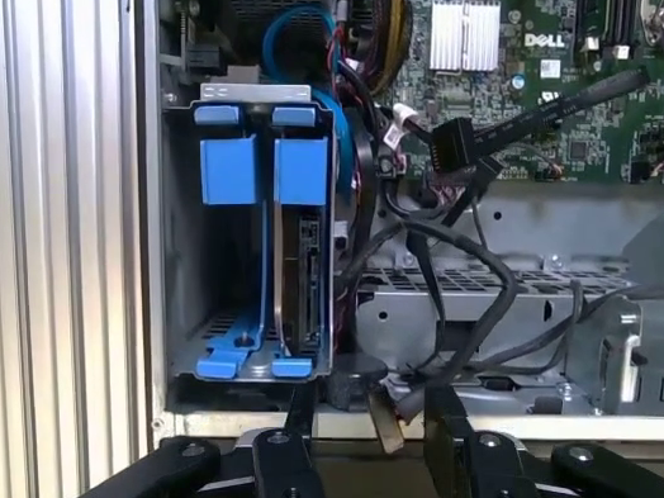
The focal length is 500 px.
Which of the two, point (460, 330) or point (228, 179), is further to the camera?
point (460, 330)

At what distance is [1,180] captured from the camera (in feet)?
1.16

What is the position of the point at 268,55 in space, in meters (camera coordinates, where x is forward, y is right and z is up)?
(0.257, -0.033, 0.099)

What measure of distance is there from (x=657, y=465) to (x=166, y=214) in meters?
0.23

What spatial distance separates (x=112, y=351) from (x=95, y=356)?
0.01 metres

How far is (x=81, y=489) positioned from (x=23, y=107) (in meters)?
0.29

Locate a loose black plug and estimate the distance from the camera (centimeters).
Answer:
[454,143], 14.0 centimeters

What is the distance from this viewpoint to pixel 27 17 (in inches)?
13.47

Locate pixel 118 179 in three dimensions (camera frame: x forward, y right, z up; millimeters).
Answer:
(355, -152, 50)

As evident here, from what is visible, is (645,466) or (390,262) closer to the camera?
(645,466)

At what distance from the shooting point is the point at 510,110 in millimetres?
332

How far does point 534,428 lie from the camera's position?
0.20 meters

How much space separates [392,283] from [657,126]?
8.43 inches

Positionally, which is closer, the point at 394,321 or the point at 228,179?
the point at 228,179

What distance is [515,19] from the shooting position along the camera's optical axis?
0.32 m

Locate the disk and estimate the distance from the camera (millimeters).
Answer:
(304,271), 212 millimeters

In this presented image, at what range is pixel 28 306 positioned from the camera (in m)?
0.36

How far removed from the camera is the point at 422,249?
0.894ft

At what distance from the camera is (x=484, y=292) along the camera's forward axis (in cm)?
27.3
